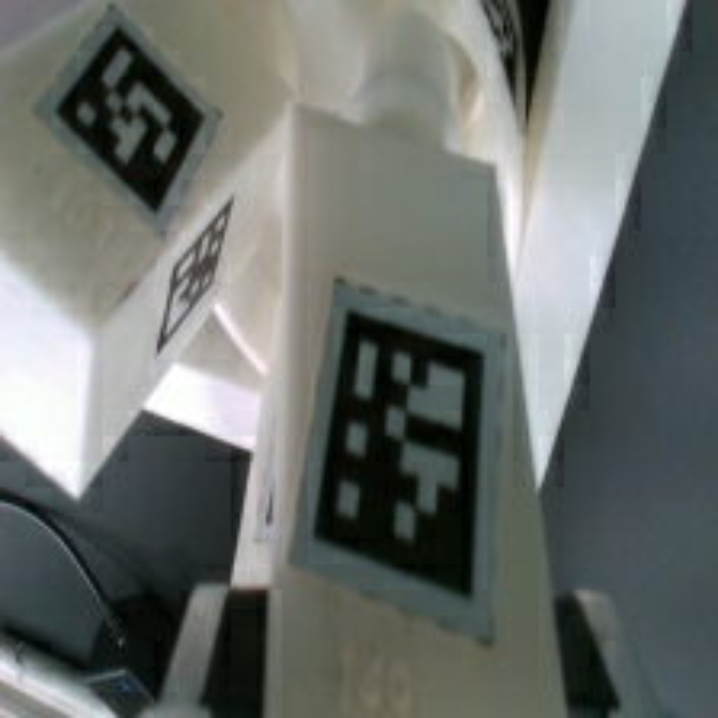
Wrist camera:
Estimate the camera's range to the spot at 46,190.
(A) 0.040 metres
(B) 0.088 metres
B
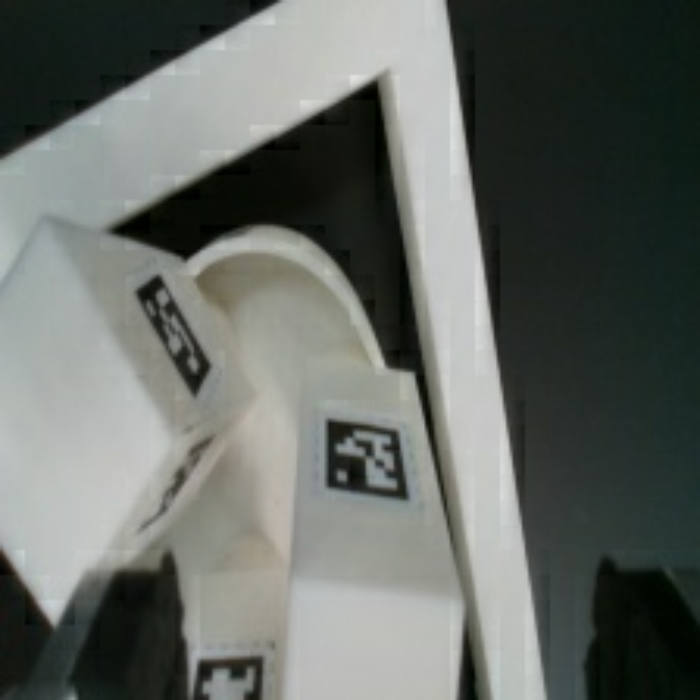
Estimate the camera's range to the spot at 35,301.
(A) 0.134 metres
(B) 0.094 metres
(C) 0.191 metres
B
